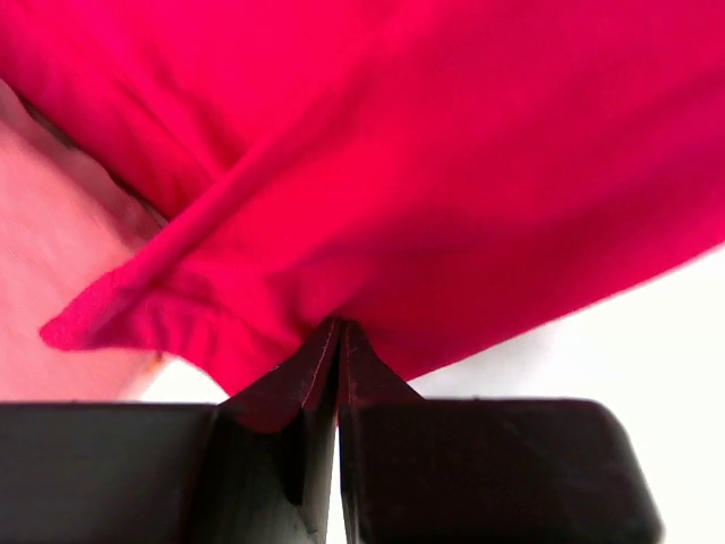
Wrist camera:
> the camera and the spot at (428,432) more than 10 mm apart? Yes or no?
Yes.
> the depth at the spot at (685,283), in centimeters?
12.1 cm.
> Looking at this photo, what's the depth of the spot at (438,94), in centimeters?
11.4 cm.
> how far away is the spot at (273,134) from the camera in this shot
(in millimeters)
118 mm.
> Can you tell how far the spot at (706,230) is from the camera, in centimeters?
11.4 cm.
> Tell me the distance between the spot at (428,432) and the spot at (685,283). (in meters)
0.122 m.
